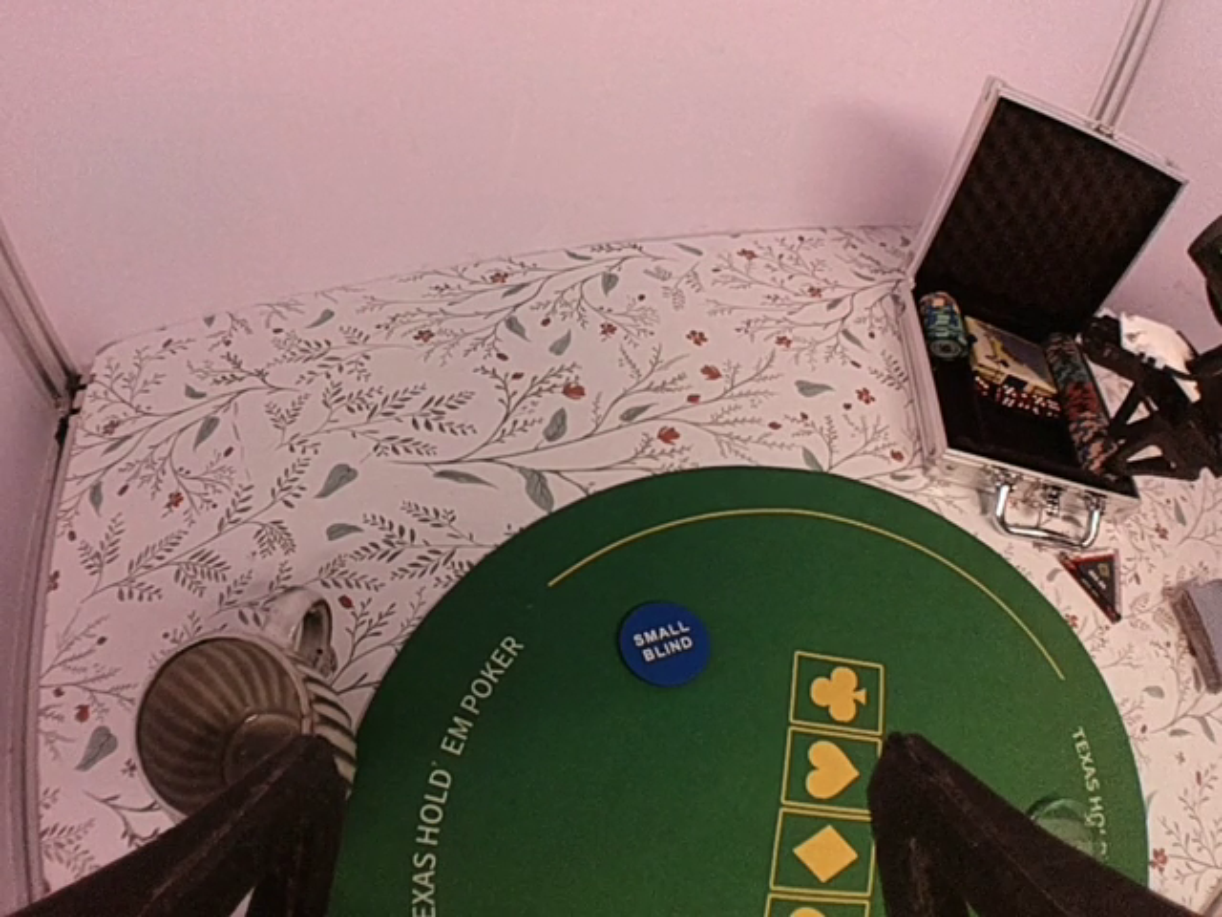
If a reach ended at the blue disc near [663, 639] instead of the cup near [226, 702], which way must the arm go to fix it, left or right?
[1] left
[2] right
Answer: 1
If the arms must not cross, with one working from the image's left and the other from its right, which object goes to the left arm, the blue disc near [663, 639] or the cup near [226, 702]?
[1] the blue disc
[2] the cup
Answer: 2
